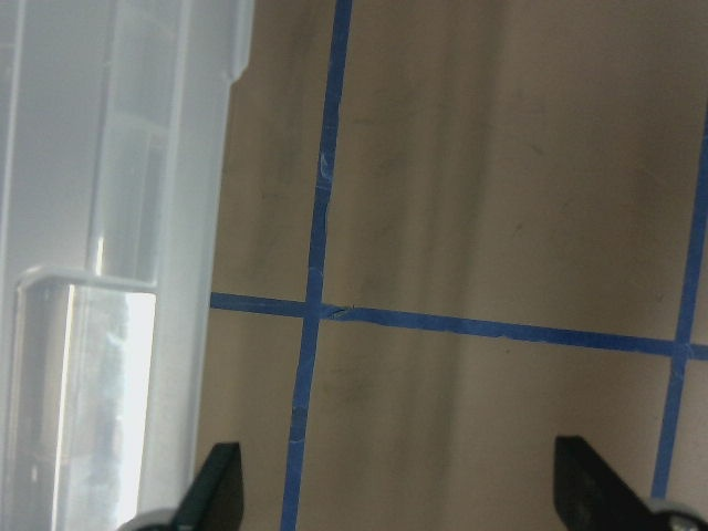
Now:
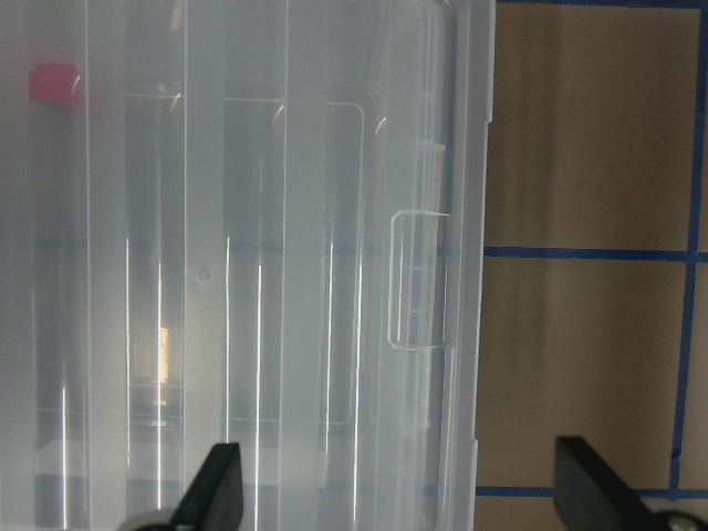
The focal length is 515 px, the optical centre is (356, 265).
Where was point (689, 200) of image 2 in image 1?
[684, 265]
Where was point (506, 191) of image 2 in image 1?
[407, 227]
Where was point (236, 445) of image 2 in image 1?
on the gripper
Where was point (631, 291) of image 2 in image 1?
[585, 394]
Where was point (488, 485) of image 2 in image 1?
out of view
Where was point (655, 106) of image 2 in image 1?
[644, 118]
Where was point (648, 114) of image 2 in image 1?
[633, 128]
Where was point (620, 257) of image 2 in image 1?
[573, 341]
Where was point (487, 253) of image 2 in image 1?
[371, 319]
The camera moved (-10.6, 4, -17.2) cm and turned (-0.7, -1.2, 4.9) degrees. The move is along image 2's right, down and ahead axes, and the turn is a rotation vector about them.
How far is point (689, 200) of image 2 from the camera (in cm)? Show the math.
Match in image 1: (684, 265)
Lens distortion: small
Corrected for the turn = (684, 265) rotated by (0.7, 1.2, -4.9) degrees = (698, 230)
Disparity in y = 230 - 200 = 30 px
Pixels from centre = 230 - 265 = -35 px
Depth = (focal length × move down - pixels from centre × move ahead) / disparity = (515 × 4 - (-35) × (-17.2)) / 30 = (2060 - 602) / 30 = 1458 / 30 = 48.6 cm
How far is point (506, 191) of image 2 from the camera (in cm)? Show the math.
Match in image 1: (407, 227)
Lens distortion: small
Corrected for the turn = (407, 227) rotated by (0.7, 1.2, -4.9) degrees = (414, 216)
Disparity in x = 414 - 506 = -92 px
Pixels from centre = 414 - 356 = 58 px
Depth = (focal length × move right - pixels from centre × move ahead) / disparity = (515 × (-10.6) - 58 × (-17.2)) / (-92) = (-5459 - (-997.6)) / (-92) = -4461.4 / (-92) = 48.5 cm
